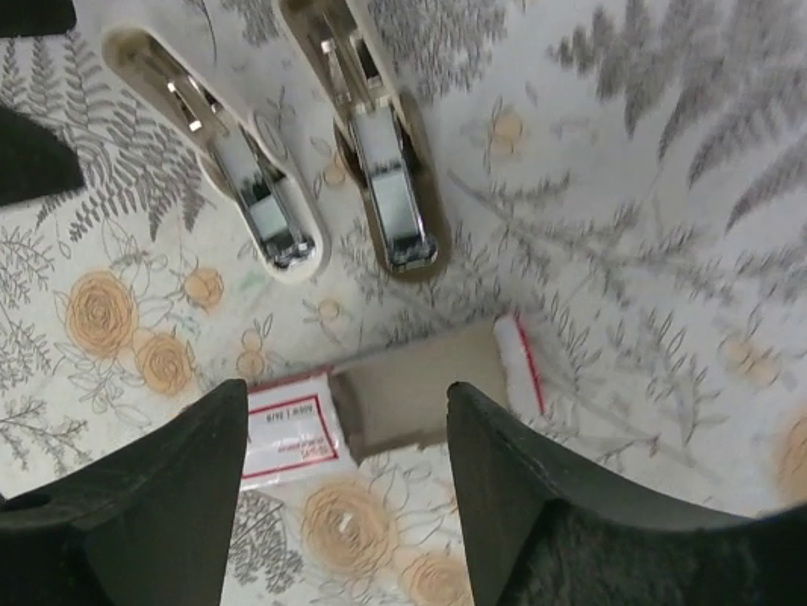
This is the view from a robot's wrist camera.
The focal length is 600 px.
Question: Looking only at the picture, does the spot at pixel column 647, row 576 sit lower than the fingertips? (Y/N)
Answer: Y.

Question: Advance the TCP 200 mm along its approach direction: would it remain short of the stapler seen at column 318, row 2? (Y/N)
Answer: N.

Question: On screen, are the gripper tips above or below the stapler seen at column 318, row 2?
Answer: Below.

